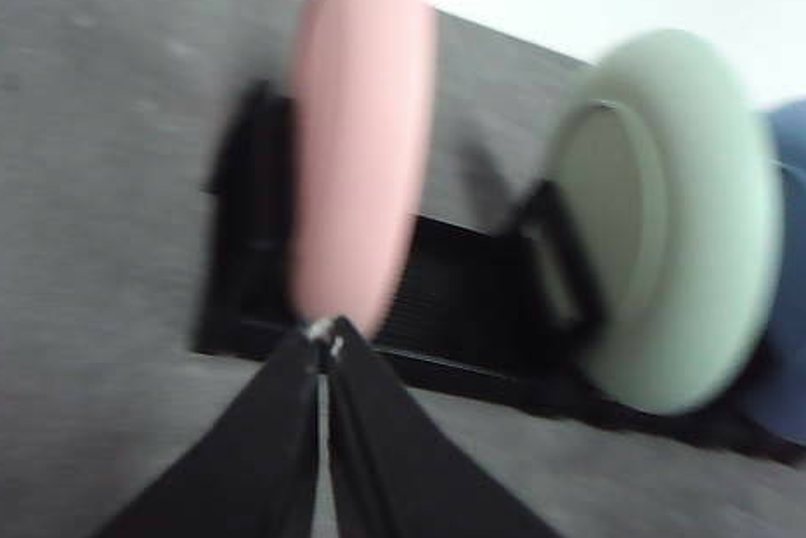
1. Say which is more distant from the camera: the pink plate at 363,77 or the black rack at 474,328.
The black rack
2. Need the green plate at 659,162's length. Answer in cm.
Roughly 17.5 centimetres
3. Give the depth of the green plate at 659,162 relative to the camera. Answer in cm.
Roughly 35.5 centimetres
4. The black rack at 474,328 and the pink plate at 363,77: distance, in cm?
Roughly 23.3 centimetres
